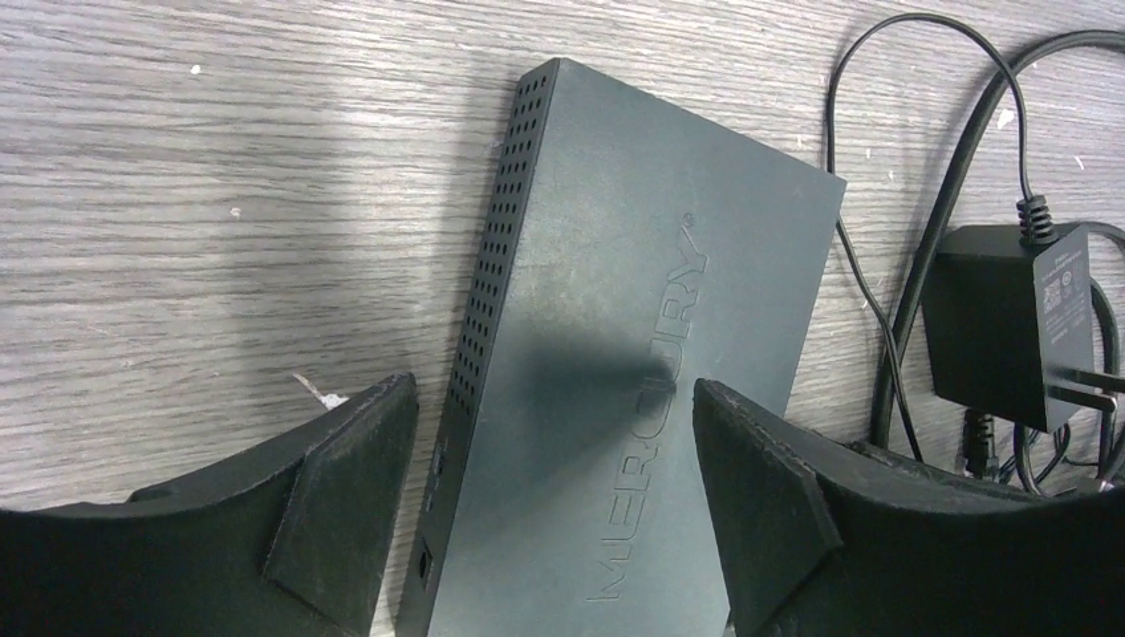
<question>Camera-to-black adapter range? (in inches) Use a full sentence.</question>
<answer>The black adapter appears at a camera distance of 7.9 inches.</answer>
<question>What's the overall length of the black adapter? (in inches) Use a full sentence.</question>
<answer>In the real world, the longest dimension of the black adapter is about 3.0 inches.</answer>
